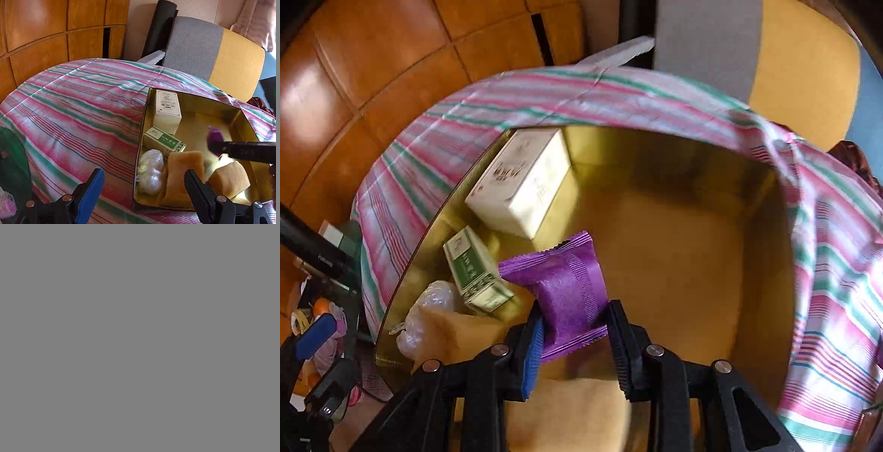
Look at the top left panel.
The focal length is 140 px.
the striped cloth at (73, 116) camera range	0.30 m.
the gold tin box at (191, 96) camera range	0.34 m.
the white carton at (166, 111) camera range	0.27 m.
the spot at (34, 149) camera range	0.21 m.
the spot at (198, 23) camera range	0.81 m.
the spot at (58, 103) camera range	0.34 m.
